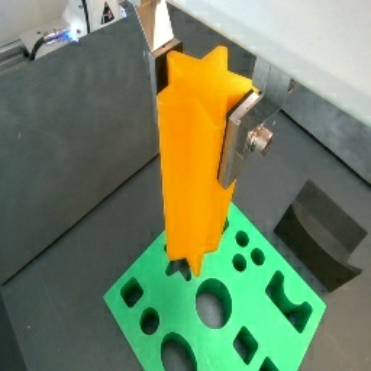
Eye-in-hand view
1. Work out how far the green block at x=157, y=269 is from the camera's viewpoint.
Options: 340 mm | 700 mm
340 mm
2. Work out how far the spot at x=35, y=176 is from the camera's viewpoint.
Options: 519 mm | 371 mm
371 mm
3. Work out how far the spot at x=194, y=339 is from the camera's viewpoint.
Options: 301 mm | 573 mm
301 mm
